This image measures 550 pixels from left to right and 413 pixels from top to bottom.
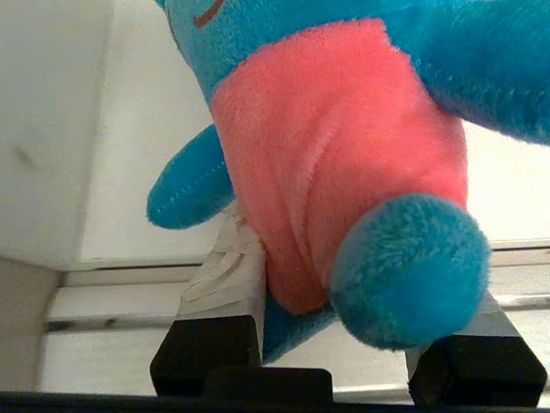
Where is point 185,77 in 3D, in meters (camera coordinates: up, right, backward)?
(0.079, -0.054, -0.232)

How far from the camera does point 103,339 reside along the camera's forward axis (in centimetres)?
19.0

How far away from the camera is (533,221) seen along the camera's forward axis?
190 millimetres

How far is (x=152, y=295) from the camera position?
0.644 ft

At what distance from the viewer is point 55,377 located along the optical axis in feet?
0.609

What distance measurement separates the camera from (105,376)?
18.5 cm

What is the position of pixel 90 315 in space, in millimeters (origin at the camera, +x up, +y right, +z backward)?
(-56, -95, -195)

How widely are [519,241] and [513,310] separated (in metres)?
0.036

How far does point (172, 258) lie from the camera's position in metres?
0.200

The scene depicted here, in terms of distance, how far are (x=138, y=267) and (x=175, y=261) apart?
0.020 metres

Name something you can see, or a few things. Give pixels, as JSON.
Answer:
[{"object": "cream side wall", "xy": [7, 126]}, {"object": "red belly", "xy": [328, 155]}]

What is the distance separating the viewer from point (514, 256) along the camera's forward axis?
0.620 feet

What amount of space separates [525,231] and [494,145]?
0.167 feet

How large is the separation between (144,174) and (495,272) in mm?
200

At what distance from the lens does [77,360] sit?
18.8 cm
